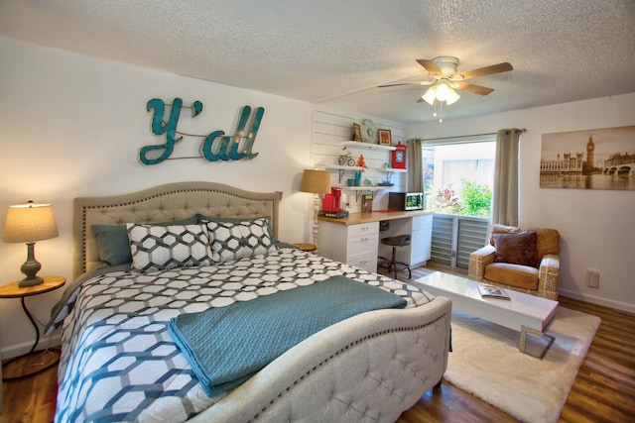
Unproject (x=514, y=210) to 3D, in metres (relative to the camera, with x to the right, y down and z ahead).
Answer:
(2.54, -0.01, 4.01)

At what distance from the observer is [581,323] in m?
3.03

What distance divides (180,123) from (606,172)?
14.9 feet

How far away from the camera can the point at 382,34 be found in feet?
6.48

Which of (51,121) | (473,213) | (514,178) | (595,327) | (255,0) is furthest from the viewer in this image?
(473,213)

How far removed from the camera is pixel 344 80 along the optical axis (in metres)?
2.95

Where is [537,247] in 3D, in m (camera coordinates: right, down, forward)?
(2.56, 0.42, 3.62)

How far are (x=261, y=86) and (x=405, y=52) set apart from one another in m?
1.56

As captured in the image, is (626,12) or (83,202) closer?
(626,12)

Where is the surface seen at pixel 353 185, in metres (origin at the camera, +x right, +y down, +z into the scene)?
(0.51, -0.36, 4.39)

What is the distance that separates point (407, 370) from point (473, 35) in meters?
2.05

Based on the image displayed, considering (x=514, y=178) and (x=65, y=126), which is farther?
(x=514, y=178)

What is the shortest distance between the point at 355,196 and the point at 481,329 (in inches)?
91.6

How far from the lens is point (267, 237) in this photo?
9.53 feet

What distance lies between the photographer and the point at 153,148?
2.77 meters

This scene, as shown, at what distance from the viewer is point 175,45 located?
2.22 metres

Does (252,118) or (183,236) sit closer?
(183,236)

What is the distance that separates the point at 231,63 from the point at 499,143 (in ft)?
11.4

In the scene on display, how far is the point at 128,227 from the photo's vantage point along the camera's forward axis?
238cm

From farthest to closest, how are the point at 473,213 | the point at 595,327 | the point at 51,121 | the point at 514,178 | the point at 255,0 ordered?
the point at 473,213 → the point at 514,178 → the point at 595,327 → the point at 51,121 → the point at 255,0

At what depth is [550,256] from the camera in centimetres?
347

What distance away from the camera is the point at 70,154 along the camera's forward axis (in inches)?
96.6

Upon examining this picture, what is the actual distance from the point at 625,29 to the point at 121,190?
373 cm
